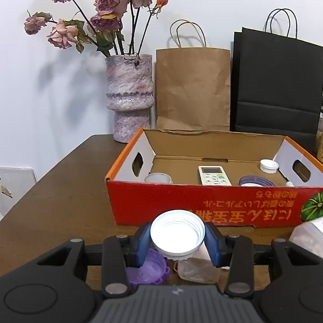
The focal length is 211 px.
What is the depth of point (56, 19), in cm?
47.3
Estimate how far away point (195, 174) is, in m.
0.41
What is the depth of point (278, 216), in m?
0.26
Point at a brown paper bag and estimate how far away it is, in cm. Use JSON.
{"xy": [192, 89], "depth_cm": 53.1}
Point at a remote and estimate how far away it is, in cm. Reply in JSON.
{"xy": [213, 176], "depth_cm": 36.2}
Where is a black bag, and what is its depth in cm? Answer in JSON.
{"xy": [278, 86], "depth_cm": 46.7}
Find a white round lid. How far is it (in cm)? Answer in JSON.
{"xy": [178, 235], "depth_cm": 13.8}
